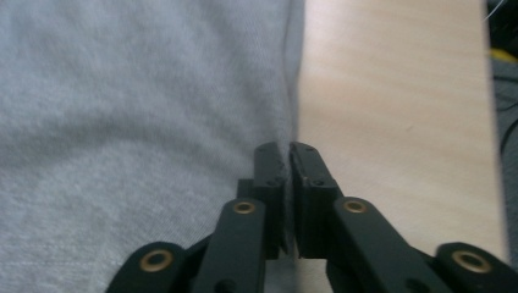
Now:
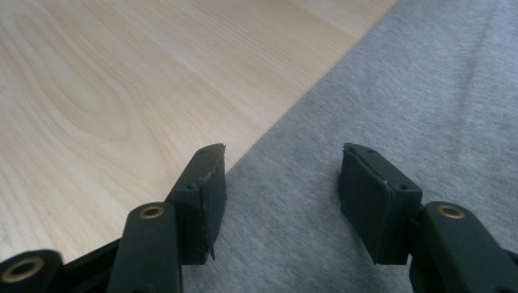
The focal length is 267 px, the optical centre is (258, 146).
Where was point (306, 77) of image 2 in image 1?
out of view
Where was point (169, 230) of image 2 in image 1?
on the gripper
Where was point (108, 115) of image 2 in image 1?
out of view
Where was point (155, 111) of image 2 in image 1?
out of view
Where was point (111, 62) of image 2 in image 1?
out of view
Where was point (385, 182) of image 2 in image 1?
on the gripper
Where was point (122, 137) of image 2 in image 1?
out of view
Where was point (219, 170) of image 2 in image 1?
on the gripper
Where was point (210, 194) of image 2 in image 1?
on the gripper
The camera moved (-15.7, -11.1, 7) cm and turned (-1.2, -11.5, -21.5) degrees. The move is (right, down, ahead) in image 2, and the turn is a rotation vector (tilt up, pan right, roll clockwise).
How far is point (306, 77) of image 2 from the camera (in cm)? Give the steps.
In image 1: out of view, so can't triangulate
Estimated depth ≈ 14.3 cm
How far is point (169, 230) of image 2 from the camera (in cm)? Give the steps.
In image 1: it moves with the camera, so can't triangulate
Estimated depth ≈ 5.9 cm
